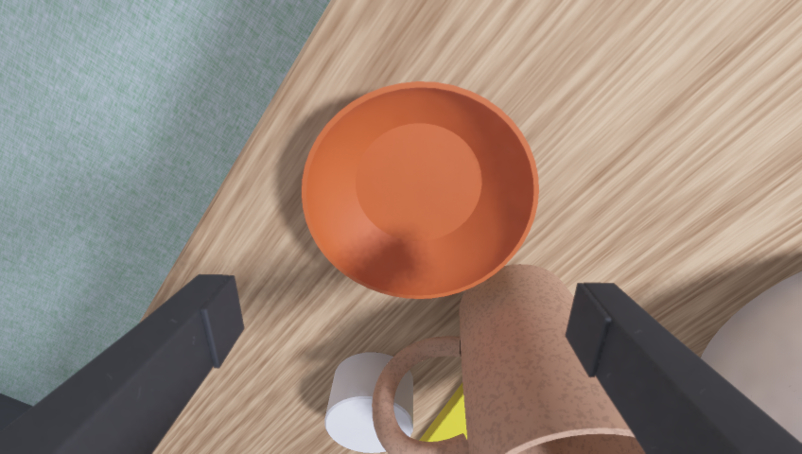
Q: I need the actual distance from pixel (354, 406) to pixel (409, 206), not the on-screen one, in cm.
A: about 11.3 centimeters
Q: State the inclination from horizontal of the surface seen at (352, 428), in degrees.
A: about 0 degrees
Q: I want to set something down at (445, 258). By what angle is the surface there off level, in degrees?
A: about 45 degrees
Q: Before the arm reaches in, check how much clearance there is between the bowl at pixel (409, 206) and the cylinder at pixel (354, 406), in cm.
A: about 6.4 centimeters
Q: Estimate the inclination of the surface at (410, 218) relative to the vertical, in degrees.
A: about 90 degrees
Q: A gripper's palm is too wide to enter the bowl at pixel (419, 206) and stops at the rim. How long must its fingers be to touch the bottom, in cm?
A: about 2.0 centimeters
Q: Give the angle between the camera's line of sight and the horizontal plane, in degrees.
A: about 62 degrees
